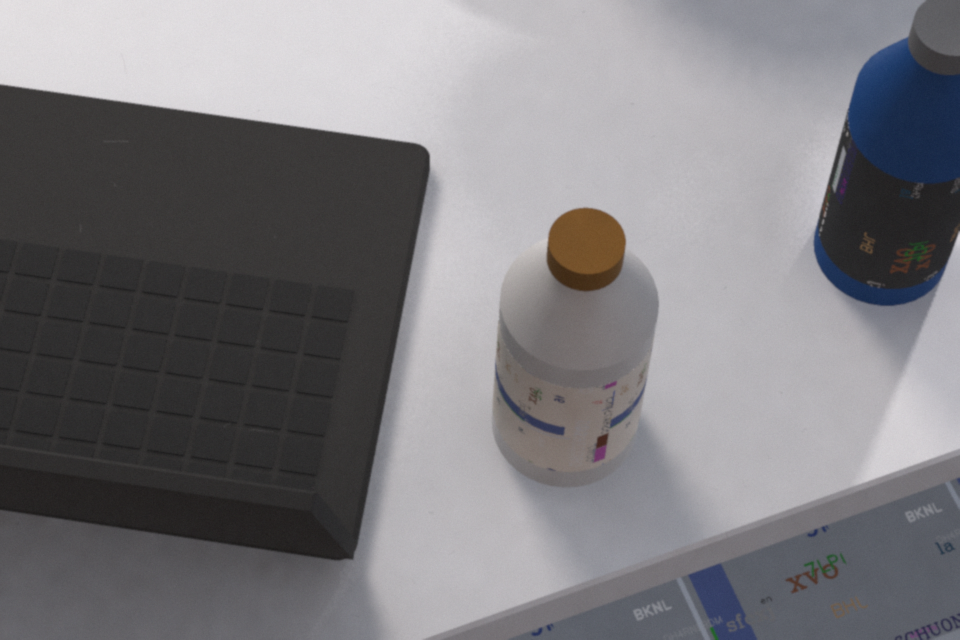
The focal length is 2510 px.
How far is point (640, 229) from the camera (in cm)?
114.2
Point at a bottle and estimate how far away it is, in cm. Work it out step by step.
Position in the image: (573, 352)
Edges: (497, 337), (650, 357)
Span in pixels = √((650 − 497)² + (357 − 337)²) = 154 px
Physical span ≈ 6.2 cm
Distance from the camera = focal length × physical span / span in pixels = 2510 × 6.2 / 154 = 101.1 cm
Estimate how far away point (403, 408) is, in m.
1.093
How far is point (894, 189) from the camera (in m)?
1.047
